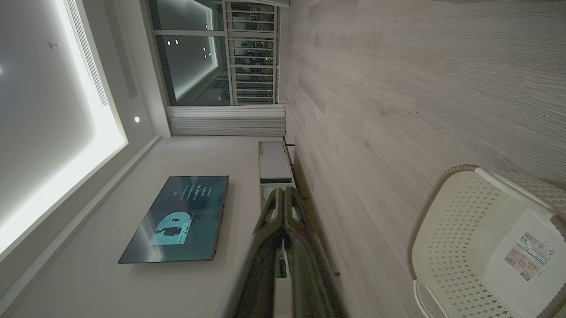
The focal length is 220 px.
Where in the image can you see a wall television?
(177, 218)

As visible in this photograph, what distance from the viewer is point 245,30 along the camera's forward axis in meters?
3.92

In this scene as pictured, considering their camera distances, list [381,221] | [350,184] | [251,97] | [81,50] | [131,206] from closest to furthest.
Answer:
[381,221], [350,184], [131,206], [81,50], [251,97]

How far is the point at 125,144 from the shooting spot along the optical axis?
3405 millimetres

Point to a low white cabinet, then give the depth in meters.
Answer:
(274, 163), 2.476 meters

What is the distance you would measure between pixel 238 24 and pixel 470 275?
448.9 cm

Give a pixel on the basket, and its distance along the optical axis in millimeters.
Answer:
(486, 247), 456 millimeters

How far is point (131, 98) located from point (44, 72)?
51.18 inches

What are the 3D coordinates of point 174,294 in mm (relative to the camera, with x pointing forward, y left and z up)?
(1560, 773, -980)

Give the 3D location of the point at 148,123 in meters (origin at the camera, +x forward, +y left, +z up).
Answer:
(4.056, 2.473, 0.645)

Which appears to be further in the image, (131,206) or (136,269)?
(131,206)

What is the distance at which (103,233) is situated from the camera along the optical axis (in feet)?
6.74

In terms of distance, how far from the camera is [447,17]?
55.7cm

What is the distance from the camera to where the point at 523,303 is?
0.38 meters

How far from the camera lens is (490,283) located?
445 mm

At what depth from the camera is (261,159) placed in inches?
100.52

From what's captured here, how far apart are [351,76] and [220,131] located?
131.68 inches

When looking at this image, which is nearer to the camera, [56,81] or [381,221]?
[381,221]

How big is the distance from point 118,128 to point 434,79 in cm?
398.5

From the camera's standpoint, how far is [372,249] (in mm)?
1008
